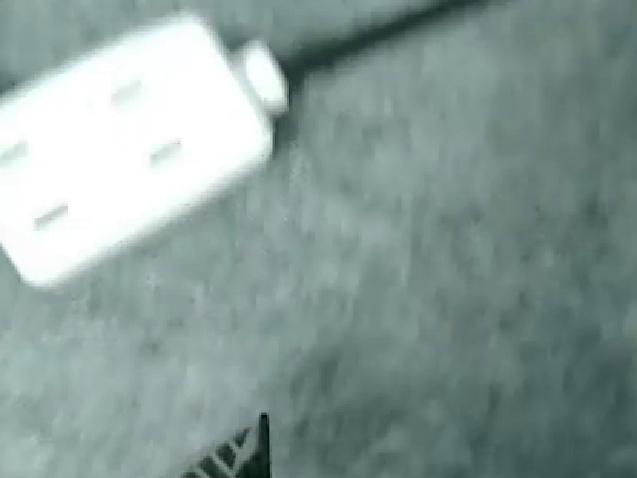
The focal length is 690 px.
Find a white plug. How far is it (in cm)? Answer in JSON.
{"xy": [108, 148], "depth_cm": 11.6}
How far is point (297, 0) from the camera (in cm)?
13.6
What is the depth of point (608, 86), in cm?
14.1
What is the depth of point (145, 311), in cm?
13.8
